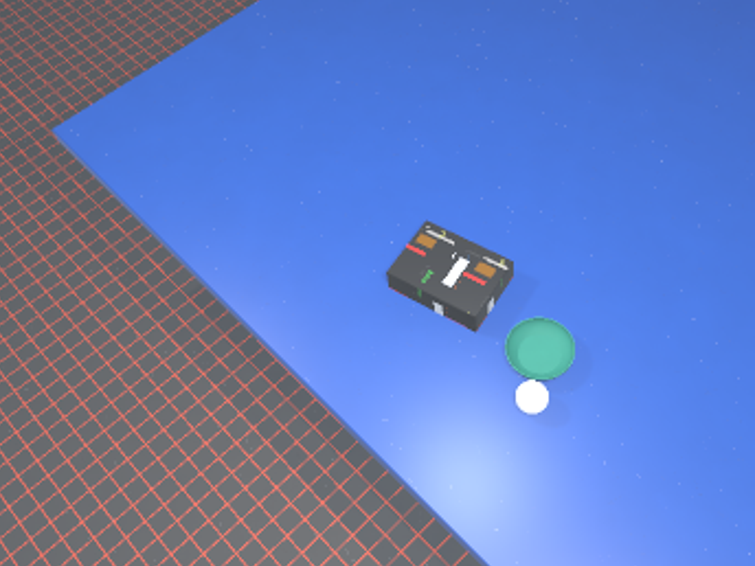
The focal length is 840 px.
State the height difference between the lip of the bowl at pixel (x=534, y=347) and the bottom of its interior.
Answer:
0.7 inches.
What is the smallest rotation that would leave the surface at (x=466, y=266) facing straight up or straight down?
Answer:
0 degrees.
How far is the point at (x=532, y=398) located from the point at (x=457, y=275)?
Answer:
8.3 inches.
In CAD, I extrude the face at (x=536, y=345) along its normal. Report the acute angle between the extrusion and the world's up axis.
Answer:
2 degrees.
